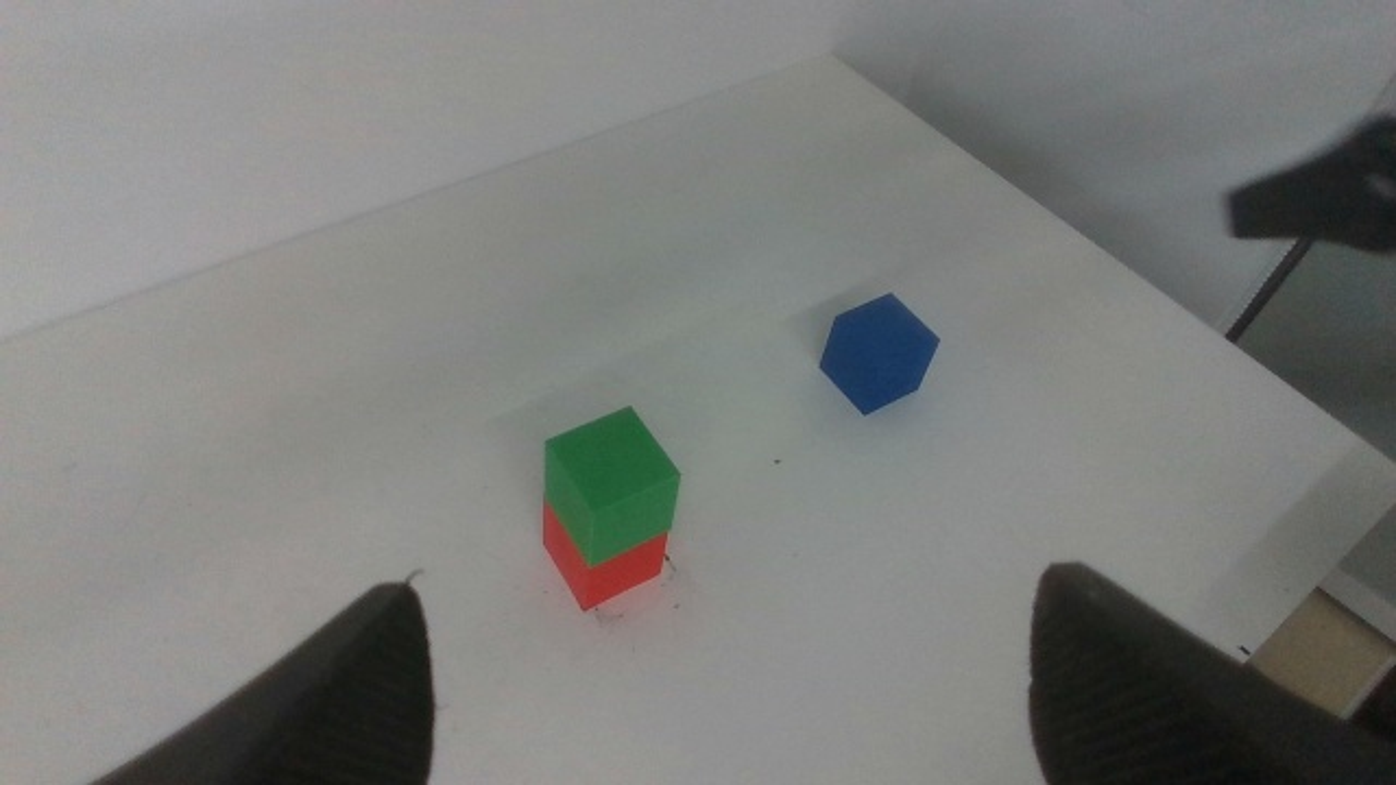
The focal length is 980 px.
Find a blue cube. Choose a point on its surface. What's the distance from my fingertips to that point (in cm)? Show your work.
Where the fingertips would meet: at (739, 634), depth ≈ 11.9 cm
Blue cube: at (880, 349), depth ≈ 62.7 cm
Forward = object depth - fingertip depth = 62.7 - 11.9 = 50.8 cm
Right of the fingertips ≈ 10.5 cm
Down from the fingertips ≈ -5.9 cm
Straight-line distance = √(forward² + right² + down²) = √(50.8² + 10.5² + (-5.9)²) = 52.2 cm
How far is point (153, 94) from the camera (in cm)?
57.7
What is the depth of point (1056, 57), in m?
0.942
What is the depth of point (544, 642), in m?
0.529
